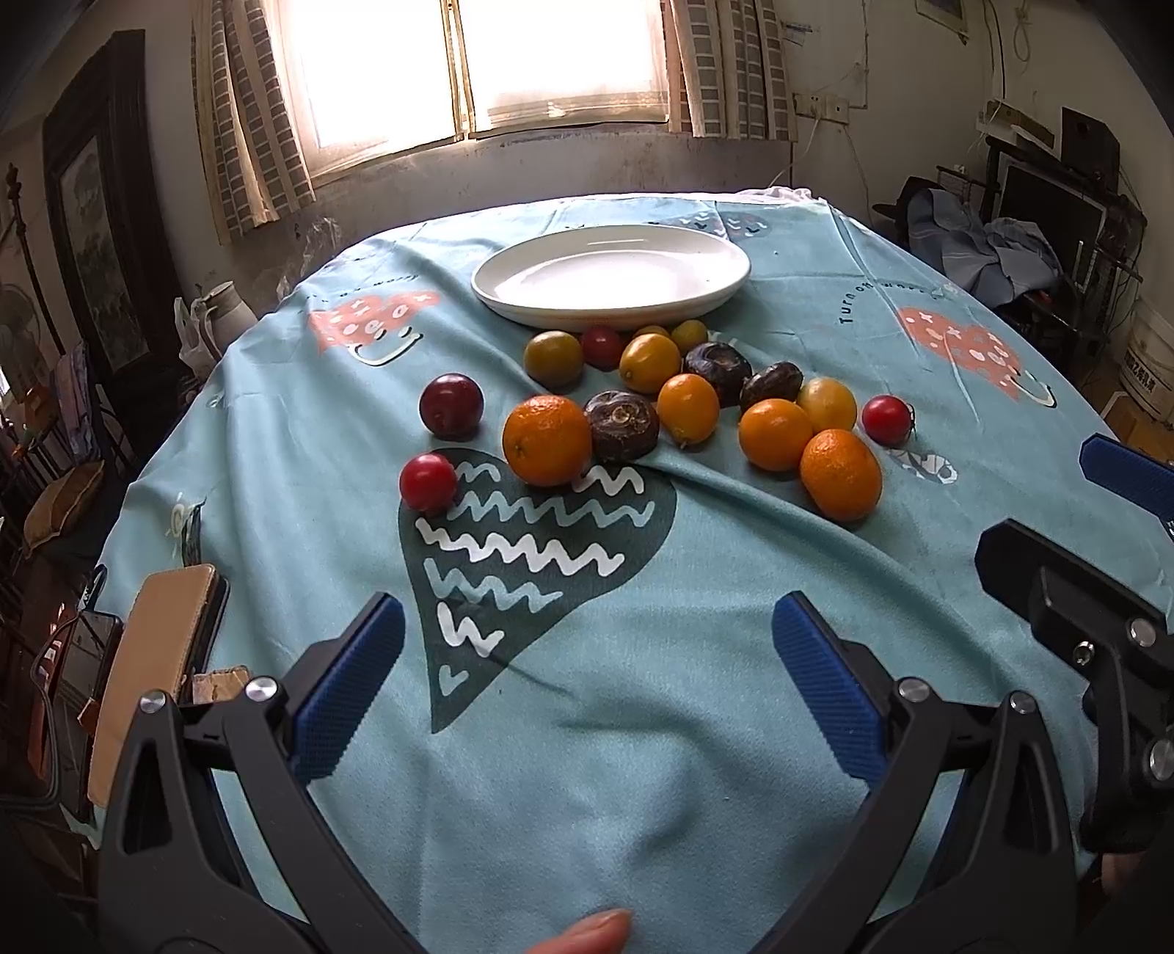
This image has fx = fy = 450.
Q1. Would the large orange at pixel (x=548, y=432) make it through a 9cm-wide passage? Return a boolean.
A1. True

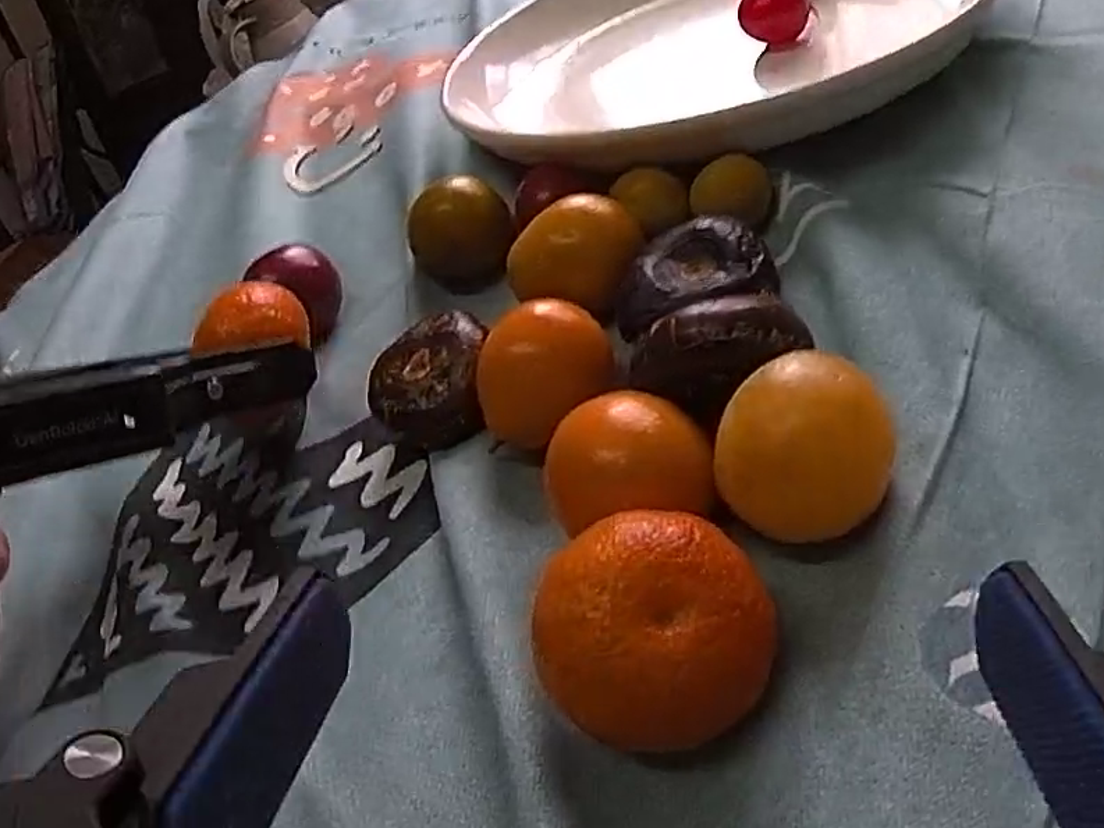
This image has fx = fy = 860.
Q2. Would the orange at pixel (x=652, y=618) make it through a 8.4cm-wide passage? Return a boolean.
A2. True

